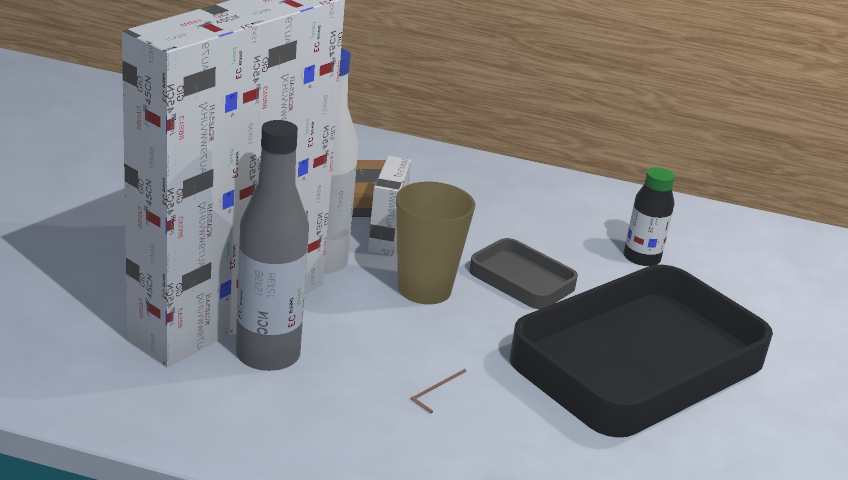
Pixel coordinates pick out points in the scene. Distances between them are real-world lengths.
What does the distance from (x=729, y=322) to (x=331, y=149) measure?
436 mm

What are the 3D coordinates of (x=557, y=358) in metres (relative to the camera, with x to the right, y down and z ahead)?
(0.128, 0.113, 1.206)

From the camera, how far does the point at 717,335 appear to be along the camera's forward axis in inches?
49.97

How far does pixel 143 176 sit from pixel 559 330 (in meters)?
0.438

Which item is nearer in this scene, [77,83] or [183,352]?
[183,352]

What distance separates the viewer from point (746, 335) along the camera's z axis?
1.257m

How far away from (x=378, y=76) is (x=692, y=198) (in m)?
0.528

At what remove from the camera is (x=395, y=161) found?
1353 mm

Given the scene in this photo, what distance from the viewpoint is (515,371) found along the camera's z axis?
118.6 cm

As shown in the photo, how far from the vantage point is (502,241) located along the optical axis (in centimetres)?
135.8

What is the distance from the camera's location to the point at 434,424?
1.107m

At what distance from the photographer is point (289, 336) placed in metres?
1.137

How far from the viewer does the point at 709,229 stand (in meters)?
1.463

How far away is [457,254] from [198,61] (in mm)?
354

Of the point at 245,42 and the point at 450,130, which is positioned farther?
the point at 450,130

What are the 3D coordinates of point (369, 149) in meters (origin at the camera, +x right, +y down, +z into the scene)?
(-0.067, -0.111, 1.546)

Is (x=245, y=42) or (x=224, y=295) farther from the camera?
(x=224, y=295)

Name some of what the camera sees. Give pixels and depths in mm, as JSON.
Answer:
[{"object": "hex key", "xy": [433, 387], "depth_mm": 1148}, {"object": "box", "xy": [386, 205], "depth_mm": 1309}]
